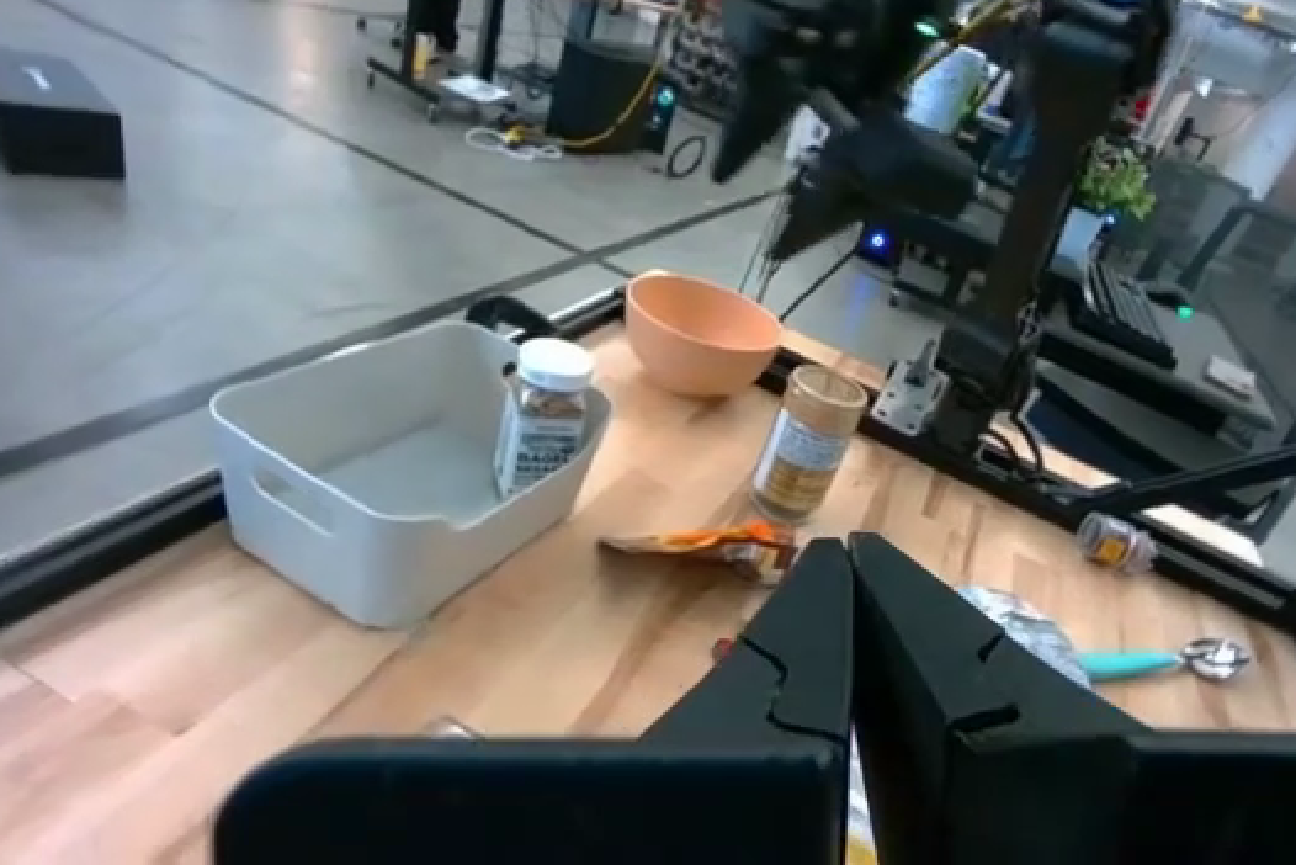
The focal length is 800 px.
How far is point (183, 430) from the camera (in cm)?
173.3
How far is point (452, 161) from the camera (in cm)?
380.5
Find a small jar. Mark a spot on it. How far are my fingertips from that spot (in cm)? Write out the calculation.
Where the fingertips would meet: at (842, 568), depth ≈ 11.0 cm
Small jar: at (545, 407), depth ≈ 48.6 cm
Forward = object depth − fingertip depth = 48.6 − 11.0 = 37.6 cm
Right of the fingertips ≈ -14.6 cm
Down from the fingertips ≈ -3.2 cm
Straight-line distance = √(forward² + right² + down²) = √(37.6² + (-14.6)² + (-3.2)²) = 40.5 cm
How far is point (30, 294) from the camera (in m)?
1.968
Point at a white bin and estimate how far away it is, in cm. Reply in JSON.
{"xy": [358, 434], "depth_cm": 50.3}
